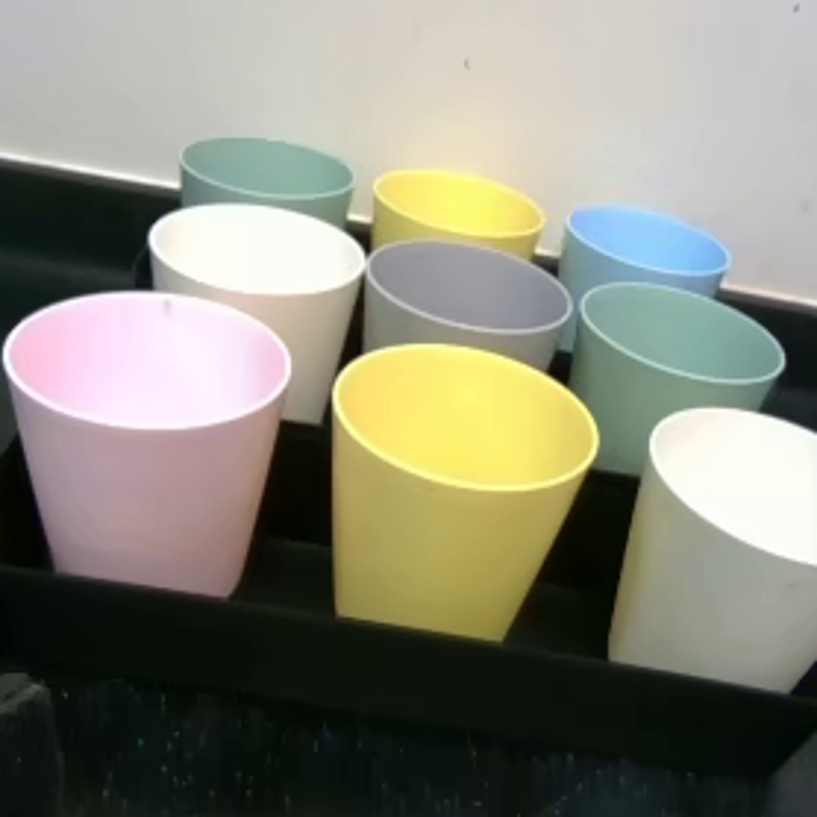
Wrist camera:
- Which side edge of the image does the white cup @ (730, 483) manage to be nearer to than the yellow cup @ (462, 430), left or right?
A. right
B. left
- A.
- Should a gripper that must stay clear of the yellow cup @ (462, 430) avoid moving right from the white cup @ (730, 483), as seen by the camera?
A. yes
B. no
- B.
